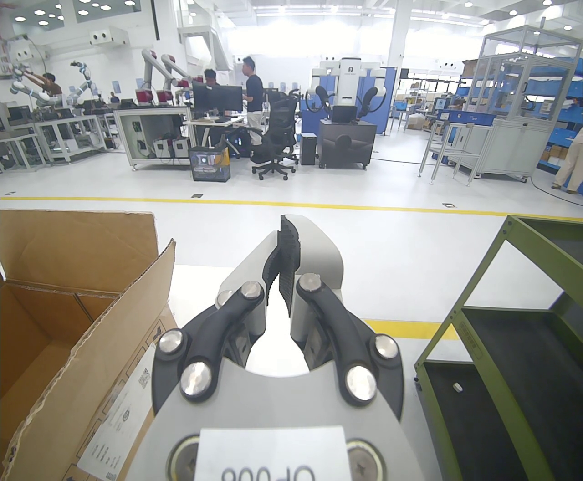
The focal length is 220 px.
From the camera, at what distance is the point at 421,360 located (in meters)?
0.79

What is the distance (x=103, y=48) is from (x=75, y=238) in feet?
22.57

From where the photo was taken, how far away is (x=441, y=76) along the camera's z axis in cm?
543.6

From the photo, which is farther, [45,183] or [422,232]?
[45,183]

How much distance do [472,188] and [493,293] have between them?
229.9 cm

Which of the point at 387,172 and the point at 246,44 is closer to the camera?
the point at 387,172

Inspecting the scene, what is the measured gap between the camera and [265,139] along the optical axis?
289.7 centimetres

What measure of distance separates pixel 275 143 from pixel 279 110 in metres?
0.41

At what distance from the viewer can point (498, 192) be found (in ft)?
9.07

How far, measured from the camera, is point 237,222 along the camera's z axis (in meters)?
2.03

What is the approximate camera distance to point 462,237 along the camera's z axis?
1.79 meters

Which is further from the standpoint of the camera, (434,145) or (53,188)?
(434,145)

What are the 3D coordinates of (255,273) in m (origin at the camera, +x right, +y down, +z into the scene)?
(-0.013, 0.018, 0.098)

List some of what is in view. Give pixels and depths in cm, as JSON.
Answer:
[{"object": "box", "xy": [69, 292], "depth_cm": 31.0}, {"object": "green shelf cart", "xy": [500, 345], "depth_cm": 54.2}]

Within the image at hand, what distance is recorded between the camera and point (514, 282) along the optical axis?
1308 mm

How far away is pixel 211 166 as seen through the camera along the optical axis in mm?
2905

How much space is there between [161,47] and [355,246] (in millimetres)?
5873

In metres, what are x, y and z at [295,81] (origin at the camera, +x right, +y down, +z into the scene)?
(0.330, -3.927, 5.574)
